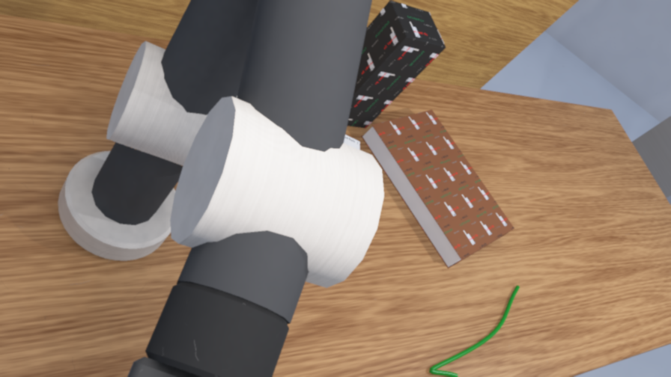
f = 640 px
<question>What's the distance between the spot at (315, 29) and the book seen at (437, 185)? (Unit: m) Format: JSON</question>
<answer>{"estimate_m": 0.653}</answer>
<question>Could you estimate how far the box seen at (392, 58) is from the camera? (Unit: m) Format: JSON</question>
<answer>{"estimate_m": 0.875}</answer>
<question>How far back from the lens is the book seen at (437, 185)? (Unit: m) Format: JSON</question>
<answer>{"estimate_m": 0.991}</answer>
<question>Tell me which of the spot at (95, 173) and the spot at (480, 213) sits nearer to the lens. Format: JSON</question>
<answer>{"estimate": "spot at (95, 173)"}</answer>
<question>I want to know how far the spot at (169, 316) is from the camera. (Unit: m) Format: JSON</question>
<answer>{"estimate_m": 0.341}</answer>
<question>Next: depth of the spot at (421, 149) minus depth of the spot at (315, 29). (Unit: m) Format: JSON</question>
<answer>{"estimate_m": 0.653}</answer>
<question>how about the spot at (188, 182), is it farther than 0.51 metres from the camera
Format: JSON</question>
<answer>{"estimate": false}</answer>
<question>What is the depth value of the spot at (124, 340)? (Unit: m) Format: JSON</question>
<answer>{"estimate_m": 0.623}</answer>
